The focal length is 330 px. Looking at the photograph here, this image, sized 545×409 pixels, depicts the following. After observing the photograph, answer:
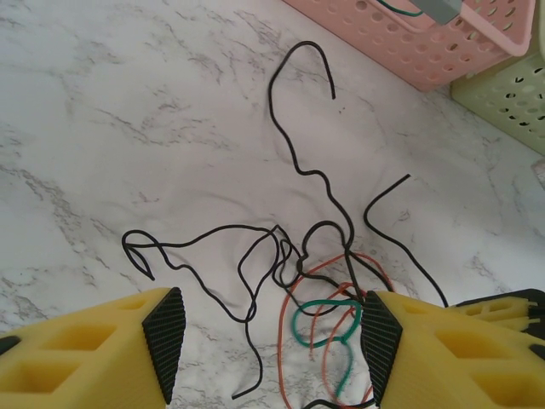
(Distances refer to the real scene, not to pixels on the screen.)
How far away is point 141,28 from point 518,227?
368 millimetres

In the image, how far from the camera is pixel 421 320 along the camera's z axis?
73 millimetres

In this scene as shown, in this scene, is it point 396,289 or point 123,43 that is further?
point 396,289

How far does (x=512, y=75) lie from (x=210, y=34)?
0.236m

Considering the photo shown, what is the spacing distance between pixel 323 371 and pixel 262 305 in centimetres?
6.2

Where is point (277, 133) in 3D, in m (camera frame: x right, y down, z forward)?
(0.004, -0.050, 0.238)

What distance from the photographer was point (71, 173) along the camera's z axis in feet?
0.606

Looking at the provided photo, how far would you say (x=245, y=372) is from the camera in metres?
0.202

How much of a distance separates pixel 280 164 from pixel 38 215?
14.8cm

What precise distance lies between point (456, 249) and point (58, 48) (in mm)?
326

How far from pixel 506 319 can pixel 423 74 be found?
0.209 metres

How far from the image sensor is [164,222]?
199 mm

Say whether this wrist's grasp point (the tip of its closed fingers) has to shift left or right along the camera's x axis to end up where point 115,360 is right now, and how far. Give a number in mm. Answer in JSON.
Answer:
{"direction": "left", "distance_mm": 29}

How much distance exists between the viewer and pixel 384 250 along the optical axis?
25.6 cm

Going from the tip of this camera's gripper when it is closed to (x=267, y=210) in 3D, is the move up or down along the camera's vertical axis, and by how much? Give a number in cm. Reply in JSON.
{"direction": "up", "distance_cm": 2.6}

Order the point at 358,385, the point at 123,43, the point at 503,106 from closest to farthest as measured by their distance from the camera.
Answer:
the point at 123,43 → the point at 358,385 → the point at 503,106

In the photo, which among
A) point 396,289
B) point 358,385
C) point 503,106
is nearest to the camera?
point 358,385

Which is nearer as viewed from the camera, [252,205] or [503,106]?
[252,205]

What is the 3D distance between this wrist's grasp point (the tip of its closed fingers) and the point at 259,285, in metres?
0.117

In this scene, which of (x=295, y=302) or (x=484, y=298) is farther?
(x=295, y=302)

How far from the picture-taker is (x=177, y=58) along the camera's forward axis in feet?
0.721

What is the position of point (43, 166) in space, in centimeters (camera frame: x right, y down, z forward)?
(-12.4, -2.0, 18.0)

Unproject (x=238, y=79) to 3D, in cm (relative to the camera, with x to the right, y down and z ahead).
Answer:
(-2.3, -8.7, 23.4)

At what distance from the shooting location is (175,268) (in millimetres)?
196

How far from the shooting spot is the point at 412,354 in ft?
0.210

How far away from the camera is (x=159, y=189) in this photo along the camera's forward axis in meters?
0.201

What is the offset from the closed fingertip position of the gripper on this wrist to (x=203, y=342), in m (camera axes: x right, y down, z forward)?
(-0.041, 0.052, 0.100)
